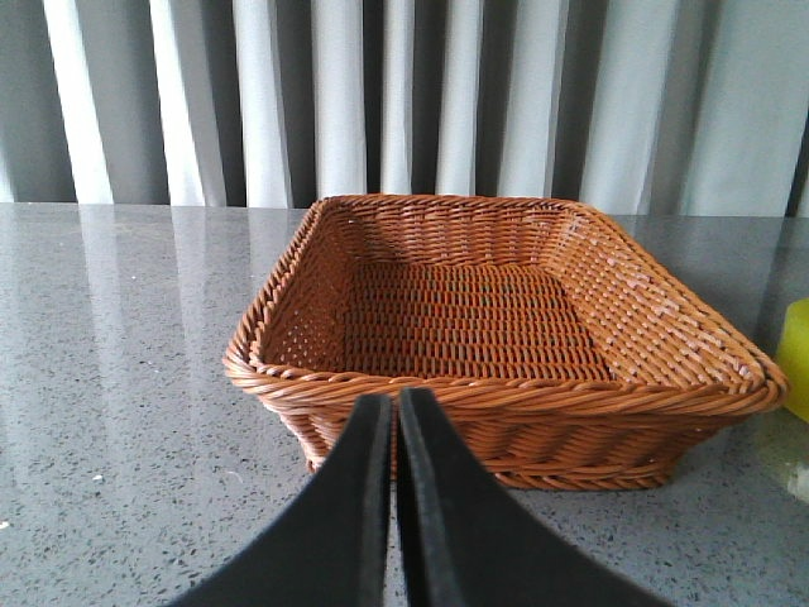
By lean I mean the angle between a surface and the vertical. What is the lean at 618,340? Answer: 27°
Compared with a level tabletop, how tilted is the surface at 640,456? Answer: 65°
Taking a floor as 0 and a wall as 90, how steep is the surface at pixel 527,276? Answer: 1°
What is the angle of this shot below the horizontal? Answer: 23°
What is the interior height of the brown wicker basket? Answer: 6 cm
